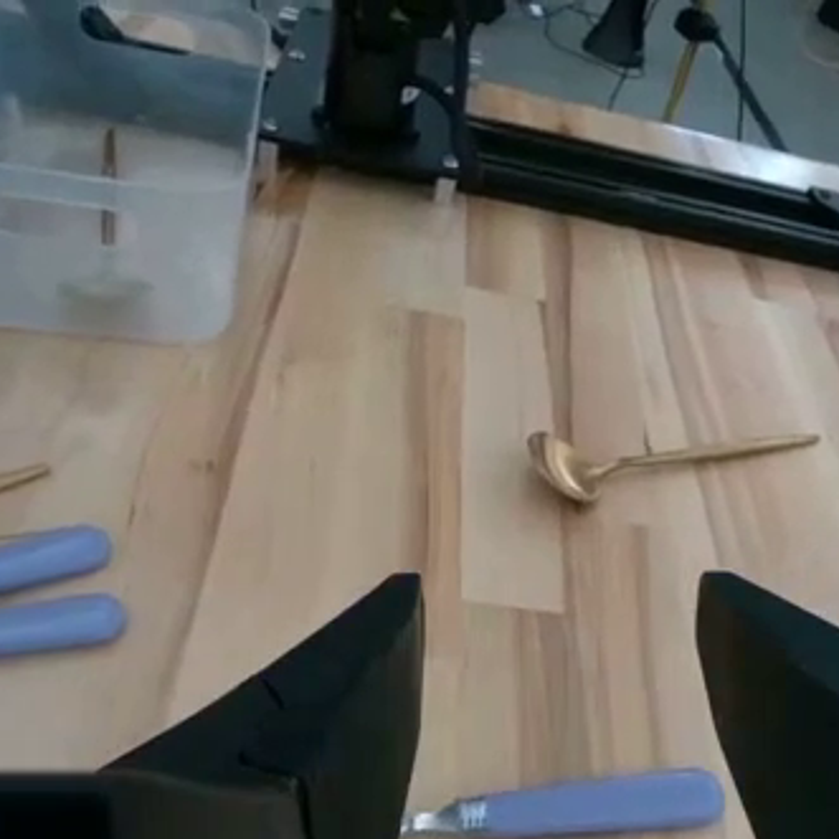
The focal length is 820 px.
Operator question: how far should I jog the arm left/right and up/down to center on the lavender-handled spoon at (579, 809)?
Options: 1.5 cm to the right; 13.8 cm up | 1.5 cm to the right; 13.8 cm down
1.5 cm to the right; 13.8 cm down
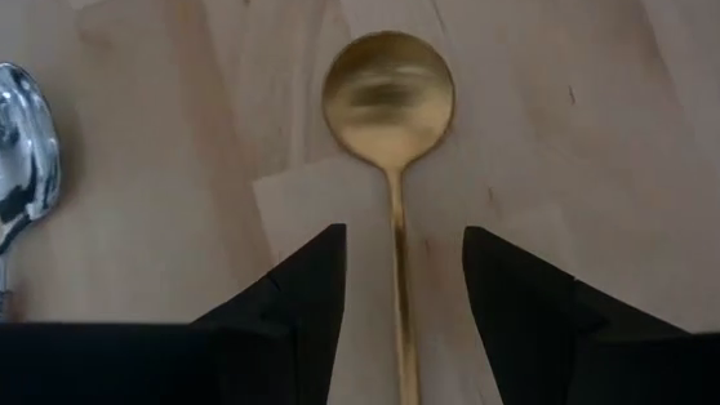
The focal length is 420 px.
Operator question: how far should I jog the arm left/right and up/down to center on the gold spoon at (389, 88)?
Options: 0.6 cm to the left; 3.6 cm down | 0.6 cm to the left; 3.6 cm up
0.6 cm to the left; 3.6 cm up
